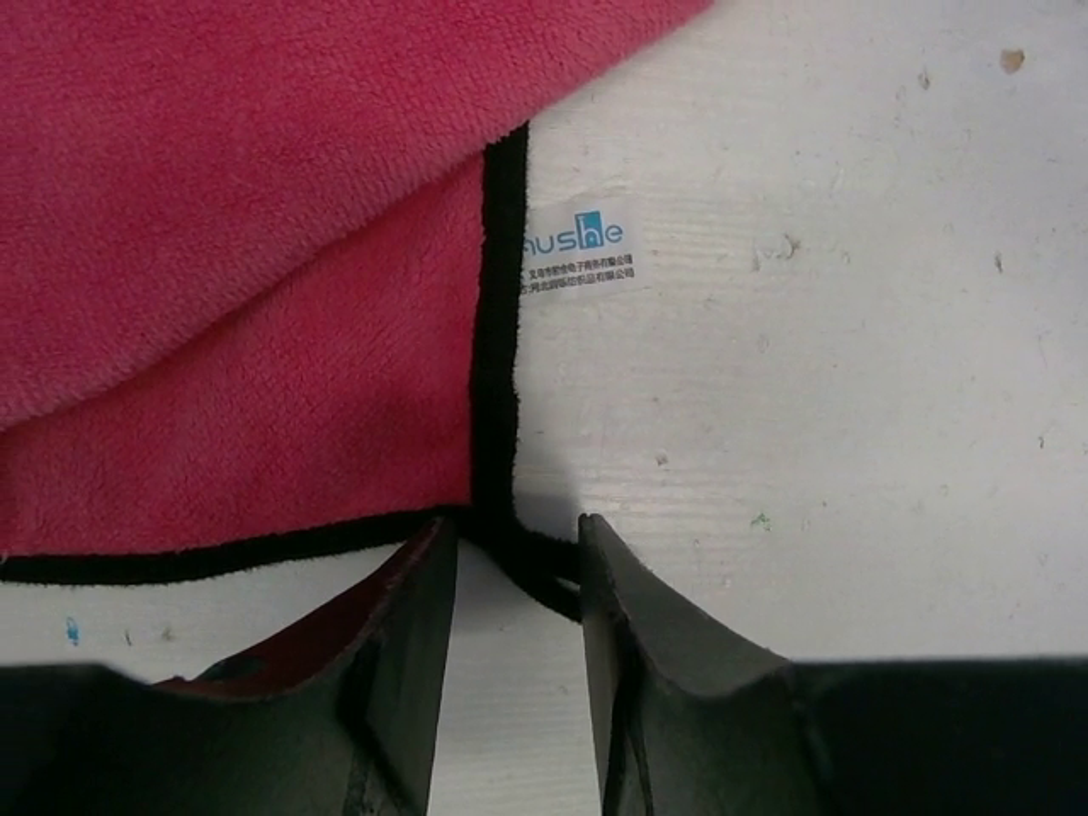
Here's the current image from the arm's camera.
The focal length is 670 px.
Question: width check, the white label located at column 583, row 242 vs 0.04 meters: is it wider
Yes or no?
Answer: no

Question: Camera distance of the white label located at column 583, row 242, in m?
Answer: 0.143 meters

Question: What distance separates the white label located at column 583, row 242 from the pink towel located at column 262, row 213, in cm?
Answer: 6.4 centimeters

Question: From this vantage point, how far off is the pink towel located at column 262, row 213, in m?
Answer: 0.120 meters

